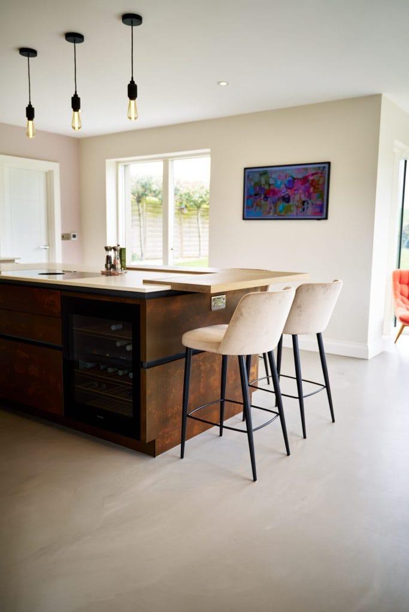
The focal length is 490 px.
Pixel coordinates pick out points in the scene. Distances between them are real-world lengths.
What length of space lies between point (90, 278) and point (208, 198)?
353cm

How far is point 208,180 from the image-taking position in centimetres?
620

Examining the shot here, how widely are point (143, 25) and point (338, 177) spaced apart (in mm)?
2535

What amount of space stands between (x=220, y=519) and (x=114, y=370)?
1.03m

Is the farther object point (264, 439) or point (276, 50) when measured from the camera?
point (276, 50)

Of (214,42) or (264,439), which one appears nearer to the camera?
(264,439)

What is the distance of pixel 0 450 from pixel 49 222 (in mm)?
4919

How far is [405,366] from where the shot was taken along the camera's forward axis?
477 centimetres

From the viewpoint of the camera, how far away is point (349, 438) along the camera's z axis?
3.01m

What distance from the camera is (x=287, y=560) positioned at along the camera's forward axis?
1844mm

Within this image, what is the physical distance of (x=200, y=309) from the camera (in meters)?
2.90

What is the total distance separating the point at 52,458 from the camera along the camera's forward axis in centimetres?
267

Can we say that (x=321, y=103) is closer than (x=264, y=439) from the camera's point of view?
No

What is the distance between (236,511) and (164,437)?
0.69 m

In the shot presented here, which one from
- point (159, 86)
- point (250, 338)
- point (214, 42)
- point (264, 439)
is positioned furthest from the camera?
point (159, 86)

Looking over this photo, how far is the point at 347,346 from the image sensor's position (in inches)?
202

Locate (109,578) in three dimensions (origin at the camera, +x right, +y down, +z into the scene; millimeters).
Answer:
(-339, 970, 1734)

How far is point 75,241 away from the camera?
7395 millimetres

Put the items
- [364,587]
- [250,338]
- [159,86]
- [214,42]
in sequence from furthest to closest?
[159,86]
[214,42]
[250,338]
[364,587]

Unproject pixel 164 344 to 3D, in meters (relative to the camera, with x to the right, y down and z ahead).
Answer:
(-0.22, 0.21, 2.65)

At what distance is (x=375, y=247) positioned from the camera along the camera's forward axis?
4941 mm

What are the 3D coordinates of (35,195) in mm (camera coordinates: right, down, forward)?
(-2381, -1558, 6875)

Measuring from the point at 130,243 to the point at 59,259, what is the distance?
107 cm
